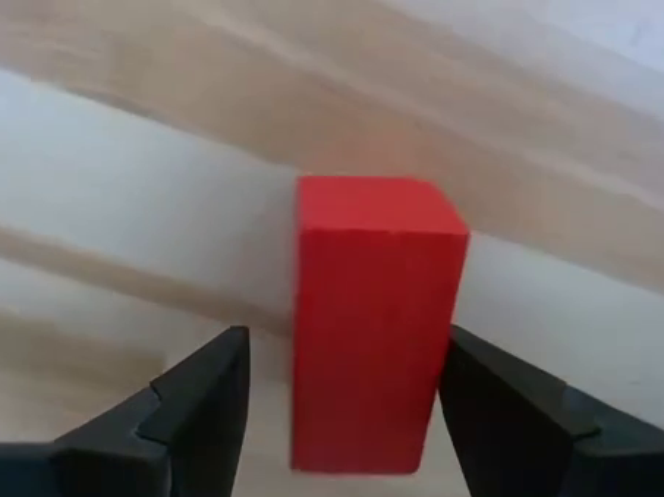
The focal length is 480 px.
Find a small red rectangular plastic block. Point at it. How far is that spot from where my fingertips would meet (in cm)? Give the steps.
Where the fingertips would meet: at (340, 348), depth ≈ 10.9 cm
Small red rectangular plastic block: at (381, 226), depth ≈ 8.0 cm
Forward = object depth - fingertip depth = 8.0 - 10.9 = -2.9 cm
Right of the fingertips ≈ 0.4 cm
Down from the fingertips ≈ -2.5 cm
Straight-line distance = √(forward² + right² + down²) = √((-2.9)² + 0.4² + (-2.5)²) = 3.8 cm
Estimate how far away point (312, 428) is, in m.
0.101
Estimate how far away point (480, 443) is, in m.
0.084
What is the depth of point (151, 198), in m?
0.109
